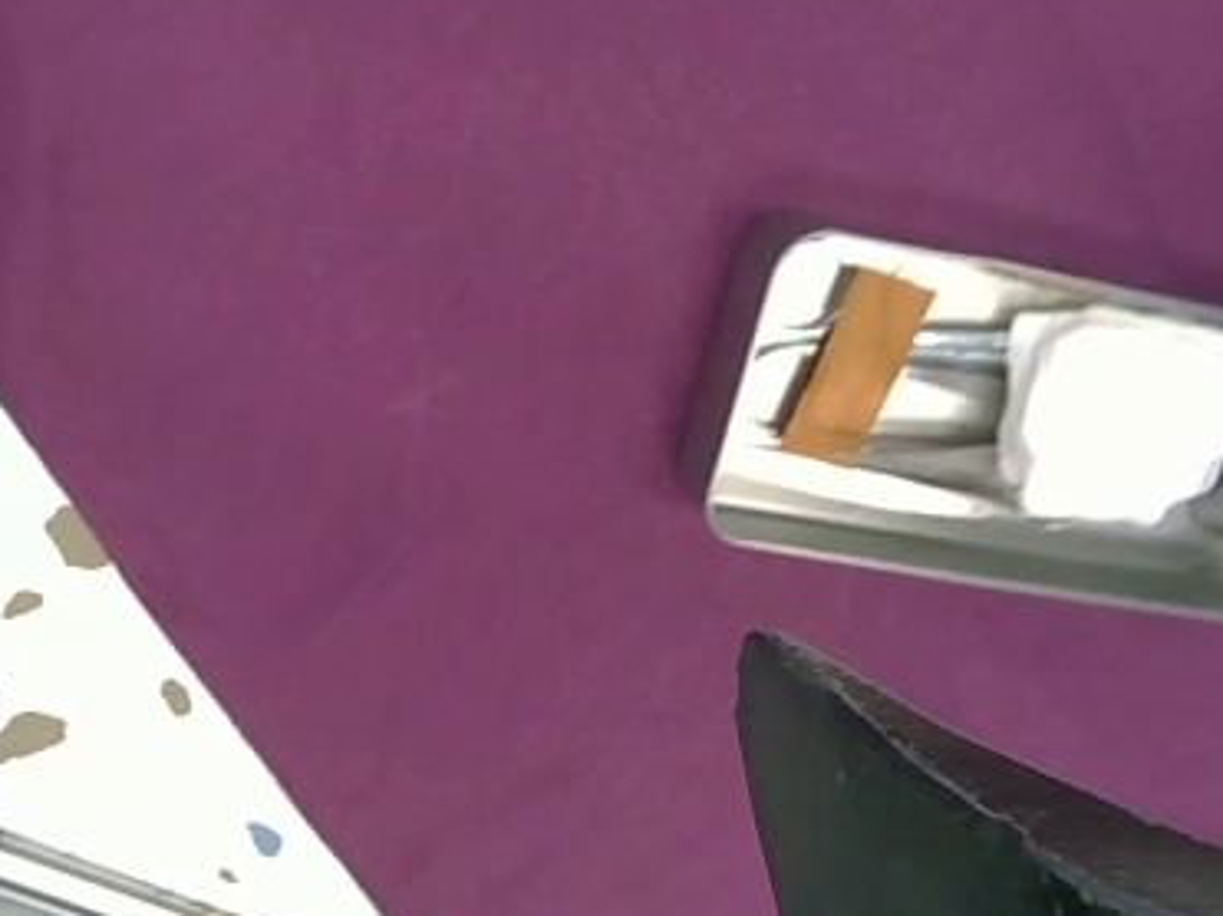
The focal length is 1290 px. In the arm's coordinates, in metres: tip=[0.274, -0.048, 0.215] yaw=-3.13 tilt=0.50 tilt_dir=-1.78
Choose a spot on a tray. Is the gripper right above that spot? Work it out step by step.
Tray: at (1221, 565)
Going straight down, the gripper lands at: (302, 273)
Gap right in the image ≈ 0.289 m
Gap up in the image ≈ -0.100 m
Image right, in the arm's axes = (cos(yaw), sin(yaw)) = (cos(-3.13), sin(-3.13)) = (-1.000, -0.012)
Image up, in the arm's axes = (-sin(yaw), cos(yaw)) = (0.012, -1.000)
Move = gap right × image right + gap up × image up = 0.289 × (-1.000, -0.012) + (-0.100) × (0.012, -1.000) = (-0.290, 0.097) m
Goal = tip + move = (0.274, -0.048) + (-0.290, 0.097) = (-0.016, 0.049) m
Distance to move = √((-0.290)² + 0.097²) = 0.306 m
Lined up (within 0.02 m)? 0.306 ≥ 0.02, so no
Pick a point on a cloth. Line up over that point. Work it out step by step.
Cloth: at (314, 47)
Going straight down, the gripper lands at: (302, 273)
Gap right in the image ≈ 0.005 m
Gap up in the image ≈ 0.057 m
Image right, in the arm's axes = (cos(yaw), sin(yaw)) = (cos(-3.13), sin(-3.13)) = (-1.000, -0.012)
Image up, in the arm's axes = (-sin(yaw), cos(yaw)) = (0.012, -1.000)
Move = gap right × image right + gap up × image up = 0.005 × (-1.000, -0.012) + 0.057 × (0.012, -1.000) = (-0.004, -0.057) m
Goal = tip + move = (0.274, -0.048) + (-0.004, -0.057) = (0.270, -0.105) m
Distance to move = √((-0.004)² + (-0.057)²) = 0.057 m
Lined up already (within 0.02 m)? 0.057 ≥ 0.02, so no
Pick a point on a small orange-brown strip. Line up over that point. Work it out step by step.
Small orange-brown strip: at (862, 360)
Going straight down, the gripper lands at: (302, 273)
Gap right in the image ≈ 0.157 m
Gap up in the image ≈ -0.028 m
Image right, in the arm's axes = (cos(yaw), sin(yaw)) = (cos(-3.13), sin(-3.13)) = (-1.000, -0.012)
Image up, in the arm's axes = (-sin(yaw), cos(yaw)) = (0.012, -1.000)
Move = gap right × image right + gap up × image up = 0.157 × (-1.000, -0.012) + (-0.028) × (0.012, -1.000) = (-0.157, 0.026) m
Goal = tip + move = (0.274, -0.048) + (-0.157, 0.026) = (0.117, -0.022) m
Distance to move = √((-0.157)² + 0.026²) = 0.159 m
Lined up already (within 0.02 m)? 0.159 ≥ 0.02, so no
